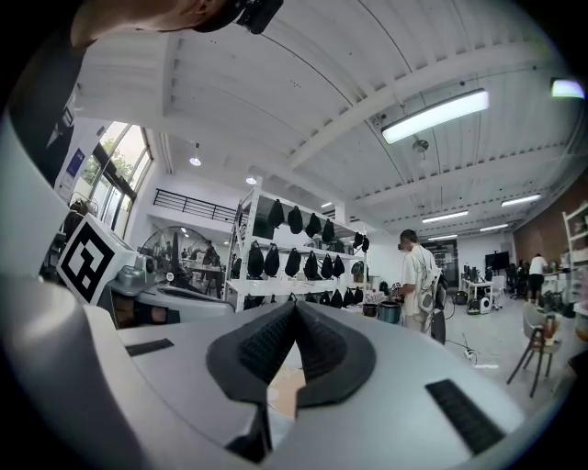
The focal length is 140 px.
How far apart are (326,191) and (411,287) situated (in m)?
2.19

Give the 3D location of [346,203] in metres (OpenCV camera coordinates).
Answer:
(1.166, -0.691, 3.095)

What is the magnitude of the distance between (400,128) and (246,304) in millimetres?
2131

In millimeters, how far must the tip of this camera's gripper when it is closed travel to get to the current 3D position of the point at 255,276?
1056

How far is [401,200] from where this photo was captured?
2.96 metres

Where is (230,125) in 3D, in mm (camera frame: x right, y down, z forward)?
(-918, -1483, 1514)

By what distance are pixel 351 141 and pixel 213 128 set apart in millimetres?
1938

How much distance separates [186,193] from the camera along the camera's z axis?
501.5cm

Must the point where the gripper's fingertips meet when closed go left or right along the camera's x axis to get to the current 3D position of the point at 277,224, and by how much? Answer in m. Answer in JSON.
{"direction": "left", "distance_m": 0.173}

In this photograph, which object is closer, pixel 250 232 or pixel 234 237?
pixel 250 232

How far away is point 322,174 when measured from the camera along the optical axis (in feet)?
8.35

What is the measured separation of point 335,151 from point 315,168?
20.86 inches

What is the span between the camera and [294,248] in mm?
1320

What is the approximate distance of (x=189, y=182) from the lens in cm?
502.2

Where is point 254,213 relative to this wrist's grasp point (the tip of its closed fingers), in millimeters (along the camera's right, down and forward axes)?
(-352, -220, 1047)

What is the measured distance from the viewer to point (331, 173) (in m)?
2.46

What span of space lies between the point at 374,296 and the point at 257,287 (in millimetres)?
2474

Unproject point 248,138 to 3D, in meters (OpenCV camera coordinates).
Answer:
(-0.717, -1.409, 1.763)

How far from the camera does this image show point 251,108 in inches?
51.31

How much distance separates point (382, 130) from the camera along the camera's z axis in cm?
111.5

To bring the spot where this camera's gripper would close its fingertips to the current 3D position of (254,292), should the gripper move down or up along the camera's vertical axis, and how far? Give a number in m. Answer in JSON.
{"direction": "down", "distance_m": 0.426}

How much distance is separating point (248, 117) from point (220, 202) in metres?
5.33

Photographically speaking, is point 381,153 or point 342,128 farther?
point 381,153

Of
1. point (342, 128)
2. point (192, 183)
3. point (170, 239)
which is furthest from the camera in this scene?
point (192, 183)

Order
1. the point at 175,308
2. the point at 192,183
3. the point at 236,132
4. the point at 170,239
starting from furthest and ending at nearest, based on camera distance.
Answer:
the point at 192,183, the point at 236,132, the point at 170,239, the point at 175,308

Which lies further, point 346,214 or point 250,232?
point 346,214

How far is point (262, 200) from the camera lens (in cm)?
130.2
